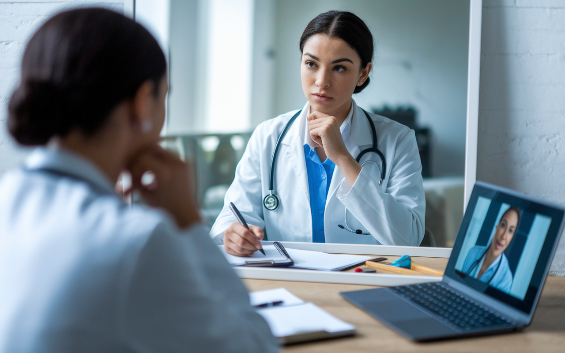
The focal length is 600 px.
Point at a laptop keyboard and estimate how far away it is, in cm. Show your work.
Location: (453, 306)
Edges: (391, 287), (513, 325)
Apparent size = √((513 - 391)² + (325 - 287)²) = 128 px
Physical size ≈ 24.0 cm
Distance from the camera = focal length × physical size / apparent size = 600 × 24.0 / 128 = 112.5 cm
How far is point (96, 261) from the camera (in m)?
0.75
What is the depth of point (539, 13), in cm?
157.3
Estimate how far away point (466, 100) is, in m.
1.59
